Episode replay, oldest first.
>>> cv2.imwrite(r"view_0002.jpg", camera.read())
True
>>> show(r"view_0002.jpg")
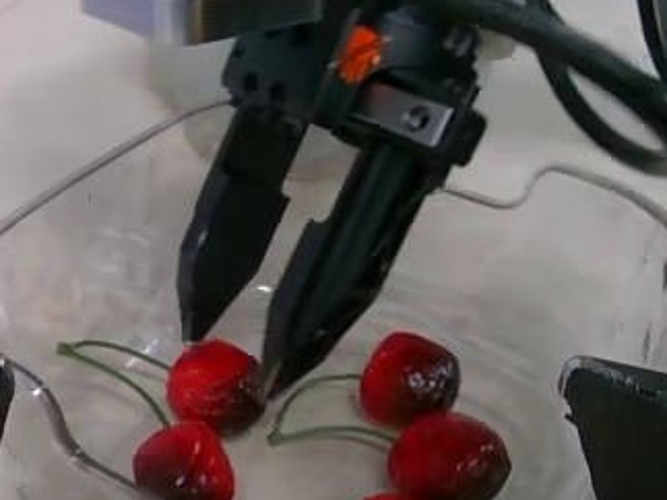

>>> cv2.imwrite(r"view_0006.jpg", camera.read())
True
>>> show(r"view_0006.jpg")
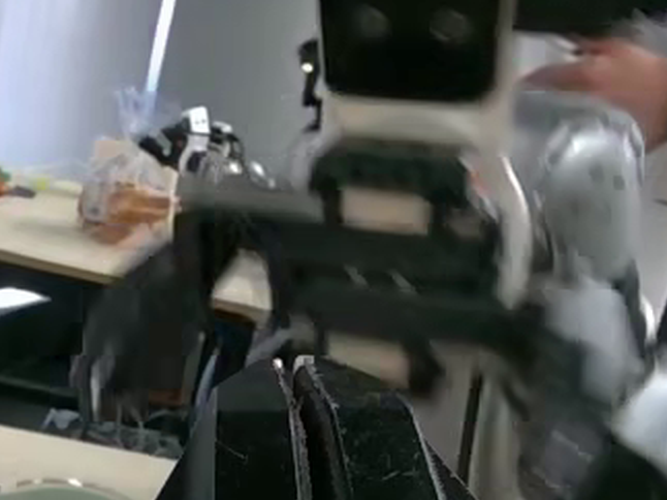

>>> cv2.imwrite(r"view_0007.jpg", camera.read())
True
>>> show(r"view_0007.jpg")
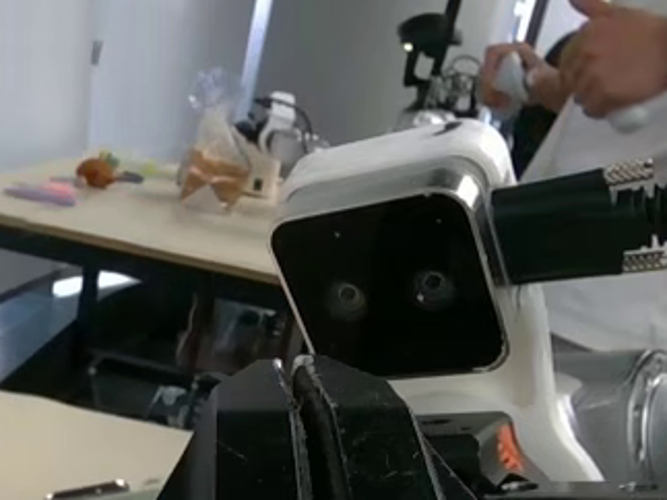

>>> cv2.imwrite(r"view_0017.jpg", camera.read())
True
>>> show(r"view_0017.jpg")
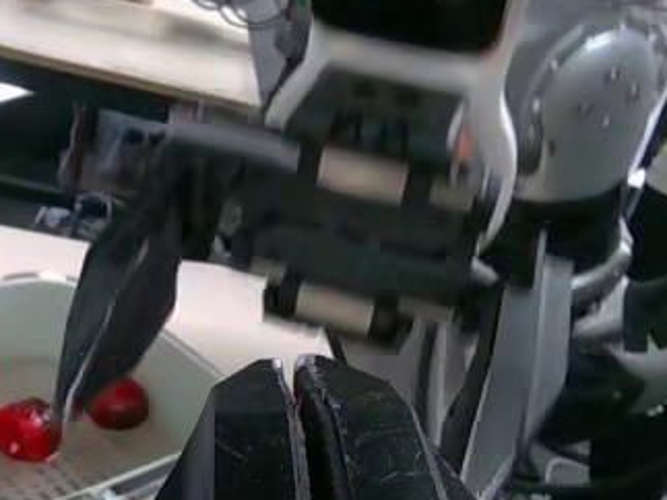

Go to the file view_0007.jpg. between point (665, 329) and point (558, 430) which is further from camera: point (665, 329)
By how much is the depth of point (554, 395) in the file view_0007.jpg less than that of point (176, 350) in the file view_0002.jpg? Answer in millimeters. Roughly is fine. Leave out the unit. 87
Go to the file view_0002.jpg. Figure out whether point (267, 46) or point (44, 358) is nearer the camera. point (267, 46)
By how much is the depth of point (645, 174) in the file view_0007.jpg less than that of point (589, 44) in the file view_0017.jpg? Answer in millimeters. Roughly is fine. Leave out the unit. 91
